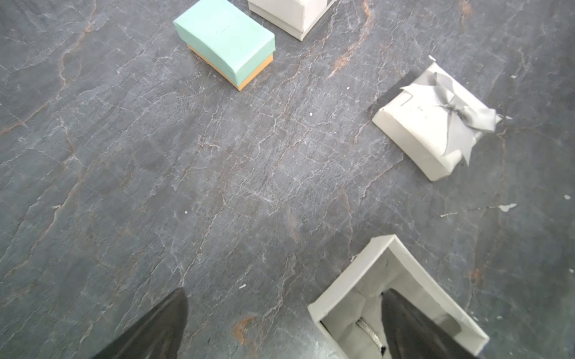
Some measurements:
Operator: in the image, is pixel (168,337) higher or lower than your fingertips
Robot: Lower
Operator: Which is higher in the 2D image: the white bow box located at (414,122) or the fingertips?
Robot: The white bow box located at (414,122)
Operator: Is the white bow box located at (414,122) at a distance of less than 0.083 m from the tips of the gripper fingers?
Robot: No
